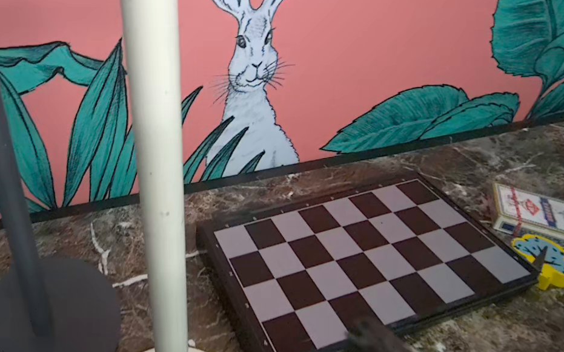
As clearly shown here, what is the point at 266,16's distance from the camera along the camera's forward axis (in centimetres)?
47.0

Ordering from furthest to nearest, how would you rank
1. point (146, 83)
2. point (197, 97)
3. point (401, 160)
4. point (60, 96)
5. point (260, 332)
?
point (401, 160) → point (197, 97) → point (60, 96) → point (260, 332) → point (146, 83)

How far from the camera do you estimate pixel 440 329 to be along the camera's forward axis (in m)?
0.440

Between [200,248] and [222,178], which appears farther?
[222,178]

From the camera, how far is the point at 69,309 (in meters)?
0.358

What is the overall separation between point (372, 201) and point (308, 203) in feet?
0.230

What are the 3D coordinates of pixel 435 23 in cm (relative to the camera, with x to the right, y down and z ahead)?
(19.1, -19.3, 60.0)

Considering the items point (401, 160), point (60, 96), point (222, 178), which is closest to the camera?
point (60, 96)

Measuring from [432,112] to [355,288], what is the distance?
37.1cm

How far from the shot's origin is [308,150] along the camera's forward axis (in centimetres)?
62.3

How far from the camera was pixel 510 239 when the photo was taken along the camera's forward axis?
0.544m

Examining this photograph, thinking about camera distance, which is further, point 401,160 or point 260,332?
point 401,160

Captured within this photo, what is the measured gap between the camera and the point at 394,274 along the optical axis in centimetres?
43.6

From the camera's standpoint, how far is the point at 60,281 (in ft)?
1.233

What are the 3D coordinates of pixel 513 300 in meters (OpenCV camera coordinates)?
(0.199, 0.101, 0.483)

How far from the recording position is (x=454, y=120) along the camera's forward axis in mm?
729

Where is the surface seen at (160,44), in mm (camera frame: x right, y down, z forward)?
(-38, -39, 122)

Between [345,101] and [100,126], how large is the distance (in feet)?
1.104

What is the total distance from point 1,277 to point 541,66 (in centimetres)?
79.9

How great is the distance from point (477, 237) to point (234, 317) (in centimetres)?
26.2

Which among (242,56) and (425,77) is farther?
(425,77)

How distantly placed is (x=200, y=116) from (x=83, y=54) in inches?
6.48

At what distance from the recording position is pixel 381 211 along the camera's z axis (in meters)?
0.497
